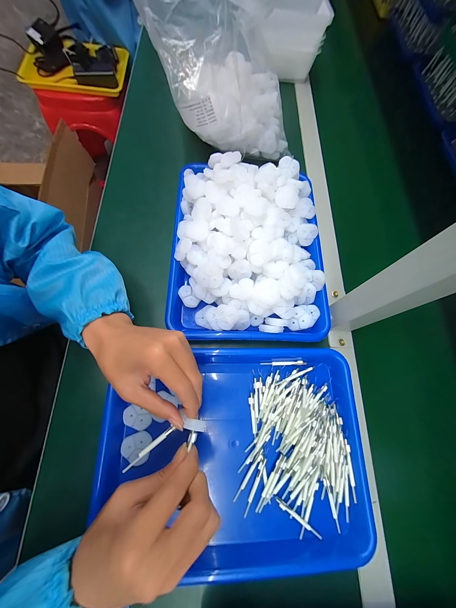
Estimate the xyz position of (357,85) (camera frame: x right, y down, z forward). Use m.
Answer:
(0.523, -0.868, 0.893)

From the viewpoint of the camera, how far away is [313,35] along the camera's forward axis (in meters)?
0.493

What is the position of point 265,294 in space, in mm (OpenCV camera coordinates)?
(55, -12, 311)

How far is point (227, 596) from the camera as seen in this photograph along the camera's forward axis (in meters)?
0.256

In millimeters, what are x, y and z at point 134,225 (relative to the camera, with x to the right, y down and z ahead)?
(-166, -138, 409)

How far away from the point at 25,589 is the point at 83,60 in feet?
3.954

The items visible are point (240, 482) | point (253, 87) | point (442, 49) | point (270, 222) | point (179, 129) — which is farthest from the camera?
point (442, 49)

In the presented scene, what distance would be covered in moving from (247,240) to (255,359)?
0.181 metres

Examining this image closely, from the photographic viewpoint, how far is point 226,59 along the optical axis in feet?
1.382

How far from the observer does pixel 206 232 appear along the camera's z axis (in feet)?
1.124

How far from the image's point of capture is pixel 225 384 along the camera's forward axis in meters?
0.324

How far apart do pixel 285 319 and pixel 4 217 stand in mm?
364

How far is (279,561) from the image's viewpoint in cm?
24.2

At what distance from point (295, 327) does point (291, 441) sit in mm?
159

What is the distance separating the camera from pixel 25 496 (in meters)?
0.305

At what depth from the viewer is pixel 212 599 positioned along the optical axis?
0.832 feet

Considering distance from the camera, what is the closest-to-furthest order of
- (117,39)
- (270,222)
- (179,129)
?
(270,222) → (179,129) → (117,39)

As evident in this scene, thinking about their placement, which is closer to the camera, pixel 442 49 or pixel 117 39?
pixel 442 49

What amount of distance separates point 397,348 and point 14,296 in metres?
0.828

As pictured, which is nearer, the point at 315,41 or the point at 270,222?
the point at 270,222

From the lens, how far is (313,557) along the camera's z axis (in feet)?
0.807

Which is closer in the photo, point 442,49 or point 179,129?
point 179,129

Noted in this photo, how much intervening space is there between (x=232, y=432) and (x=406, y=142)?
0.989 metres
